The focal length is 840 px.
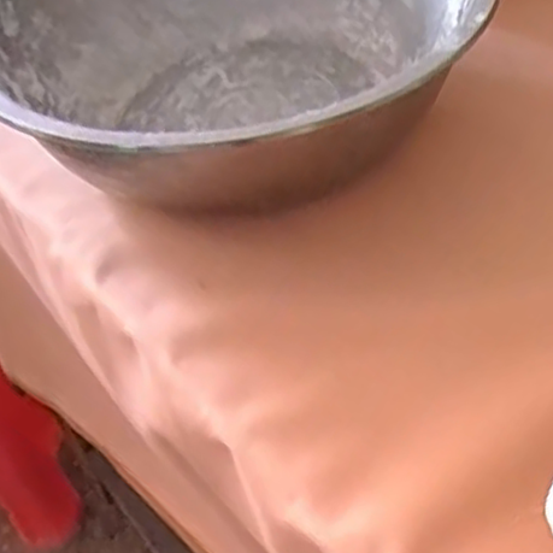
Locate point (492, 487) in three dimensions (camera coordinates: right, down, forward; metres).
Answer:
(0.096, 0.094, 0.373)

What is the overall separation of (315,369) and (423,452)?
73mm

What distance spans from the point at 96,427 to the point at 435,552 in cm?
57.8

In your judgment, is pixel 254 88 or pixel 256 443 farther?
pixel 254 88

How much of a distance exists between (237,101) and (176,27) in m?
0.101

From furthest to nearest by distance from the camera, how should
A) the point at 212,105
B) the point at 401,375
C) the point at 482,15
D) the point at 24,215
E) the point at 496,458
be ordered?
1. the point at 212,105
2. the point at 24,215
3. the point at 482,15
4. the point at 401,375
5. the point at 496,458

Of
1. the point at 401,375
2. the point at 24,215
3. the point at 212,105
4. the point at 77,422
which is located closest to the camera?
the point at 401,375

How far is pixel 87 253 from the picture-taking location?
1.720 ft

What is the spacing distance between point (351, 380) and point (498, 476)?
0.285 ft

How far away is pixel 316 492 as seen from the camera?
0.388 metres

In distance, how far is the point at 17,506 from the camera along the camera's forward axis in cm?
119.8

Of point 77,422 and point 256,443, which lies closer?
point 256,443

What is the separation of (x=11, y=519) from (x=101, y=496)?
5.19 inches

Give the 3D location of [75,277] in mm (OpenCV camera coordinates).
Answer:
(-124, 0, 526)

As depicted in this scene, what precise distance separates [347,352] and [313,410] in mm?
39

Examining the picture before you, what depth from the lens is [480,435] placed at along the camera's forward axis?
393 mm

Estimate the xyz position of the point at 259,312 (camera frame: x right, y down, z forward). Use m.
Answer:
(-0.009, 0.020, 0.470)

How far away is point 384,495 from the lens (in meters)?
0.378

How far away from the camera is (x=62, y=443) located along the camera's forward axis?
1169 millimetres

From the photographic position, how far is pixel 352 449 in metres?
0.397

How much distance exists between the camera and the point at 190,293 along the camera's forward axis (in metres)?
0.493

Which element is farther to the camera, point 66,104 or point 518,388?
point 66,104

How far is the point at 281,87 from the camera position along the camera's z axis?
64.3cm
